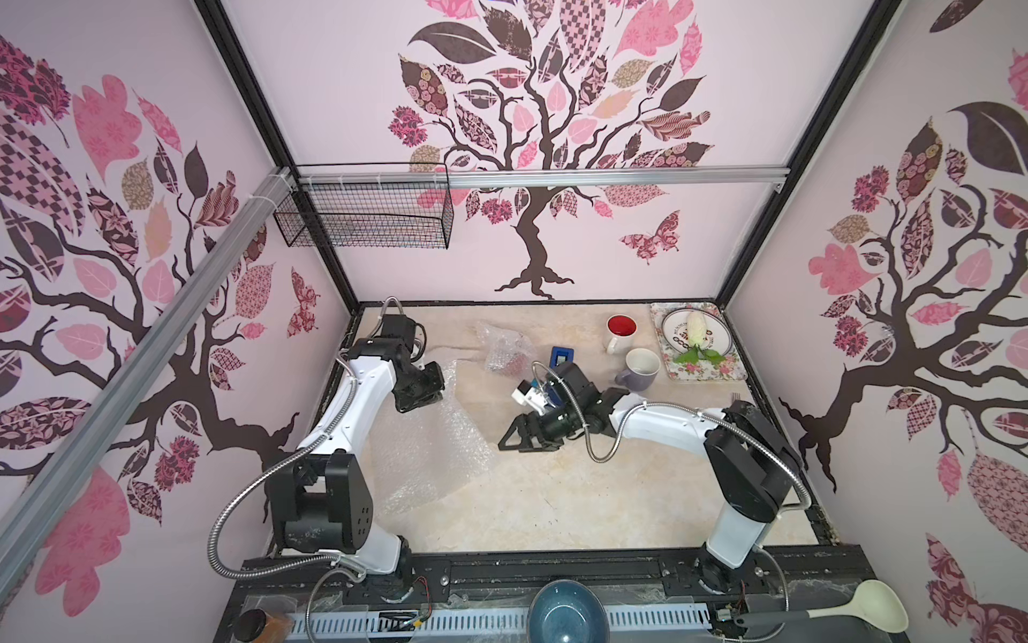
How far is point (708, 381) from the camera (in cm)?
103.9
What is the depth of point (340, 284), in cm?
116.4
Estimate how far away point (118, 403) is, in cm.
50.7
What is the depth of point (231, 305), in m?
0.743
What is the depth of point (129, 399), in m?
0.521
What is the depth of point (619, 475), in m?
0.885
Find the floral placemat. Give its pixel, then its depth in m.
(732, 367), 1.071 m
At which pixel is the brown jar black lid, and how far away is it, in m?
(259, 627), 0.627 m
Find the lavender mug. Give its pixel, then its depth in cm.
(642, 366), 104.7 cm
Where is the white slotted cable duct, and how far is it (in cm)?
(310, 627), 70.3 cm
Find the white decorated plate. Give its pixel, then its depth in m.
(719, 336), 1.129 m
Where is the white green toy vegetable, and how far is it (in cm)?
(696, 323), 112.7 cm
